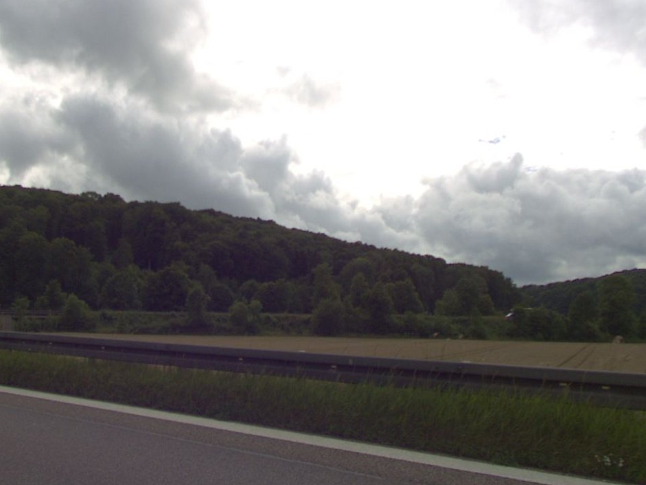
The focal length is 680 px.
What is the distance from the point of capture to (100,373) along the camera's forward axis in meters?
9.10

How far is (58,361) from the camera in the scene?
31.6 feet

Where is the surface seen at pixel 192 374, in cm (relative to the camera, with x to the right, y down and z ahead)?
(-170, 164, 866)

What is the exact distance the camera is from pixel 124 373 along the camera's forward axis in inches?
358

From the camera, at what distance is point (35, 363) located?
9.75 m

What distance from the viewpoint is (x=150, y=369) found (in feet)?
30.2

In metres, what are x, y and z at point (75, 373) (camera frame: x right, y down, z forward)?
(-3.51, 1.80, 9.27)

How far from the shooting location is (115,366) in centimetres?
957

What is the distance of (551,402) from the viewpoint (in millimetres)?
6082

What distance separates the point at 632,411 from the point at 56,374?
7.16 m

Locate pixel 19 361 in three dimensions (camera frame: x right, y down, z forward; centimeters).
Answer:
(-473, 178, 1002)

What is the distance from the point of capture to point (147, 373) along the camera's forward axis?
8.85 metres

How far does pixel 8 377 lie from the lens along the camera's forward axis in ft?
32.7
